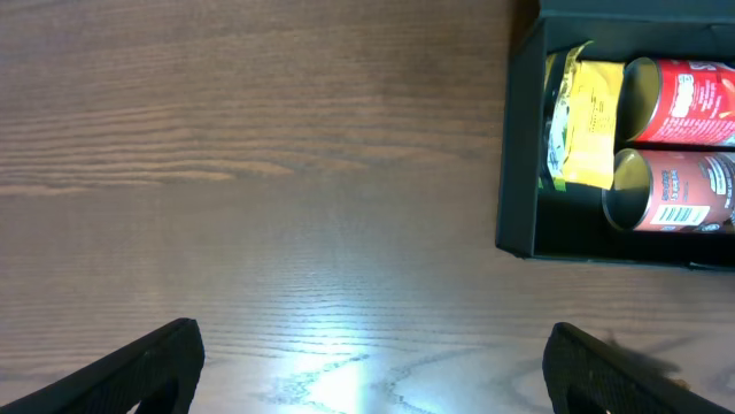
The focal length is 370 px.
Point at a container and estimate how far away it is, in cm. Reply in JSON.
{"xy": [678, 98], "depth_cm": 27.8}
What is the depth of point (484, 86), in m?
0.355
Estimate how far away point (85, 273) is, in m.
0.382
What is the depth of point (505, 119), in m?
0.350
